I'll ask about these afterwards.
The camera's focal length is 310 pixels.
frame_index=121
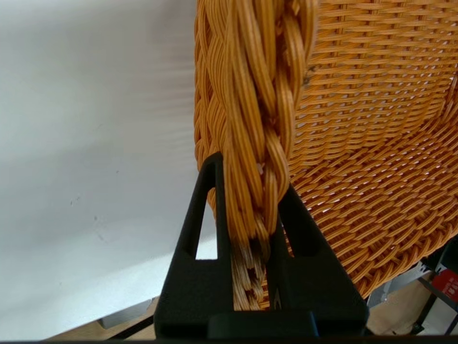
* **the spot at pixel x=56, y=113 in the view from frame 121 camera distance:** 161 mm.
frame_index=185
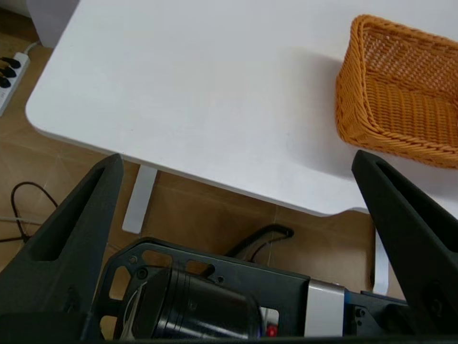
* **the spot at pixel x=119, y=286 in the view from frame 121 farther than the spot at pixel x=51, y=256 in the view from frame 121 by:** 40 mm.
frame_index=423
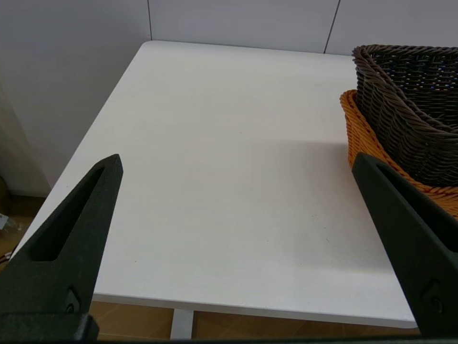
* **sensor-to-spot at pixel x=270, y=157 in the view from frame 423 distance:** 434 mm.
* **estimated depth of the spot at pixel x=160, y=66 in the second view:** 406 mm.
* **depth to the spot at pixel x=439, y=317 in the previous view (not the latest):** 77 mm.
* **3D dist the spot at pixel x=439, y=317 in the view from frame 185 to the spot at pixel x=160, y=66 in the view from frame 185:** 400 mm.
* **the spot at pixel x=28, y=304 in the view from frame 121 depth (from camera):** 204 mm.
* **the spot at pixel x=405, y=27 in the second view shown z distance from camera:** 437 mm.
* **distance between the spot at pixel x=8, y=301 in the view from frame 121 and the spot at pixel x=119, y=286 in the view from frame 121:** 72 mm.
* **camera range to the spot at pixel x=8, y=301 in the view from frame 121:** 195 mm.
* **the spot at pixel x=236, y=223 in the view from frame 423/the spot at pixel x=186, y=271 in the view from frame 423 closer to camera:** The spot at pixel x=186, y=271 in the view from frame 423.
